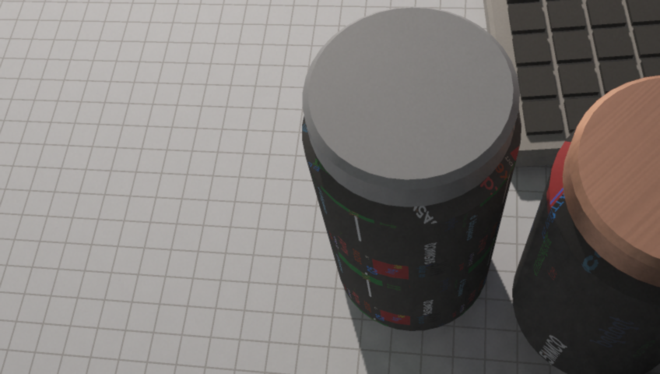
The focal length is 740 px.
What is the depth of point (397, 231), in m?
0.22
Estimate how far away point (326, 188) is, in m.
0.22
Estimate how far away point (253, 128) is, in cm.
37.2
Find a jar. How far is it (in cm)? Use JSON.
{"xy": [412, 160], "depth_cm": 19.8}
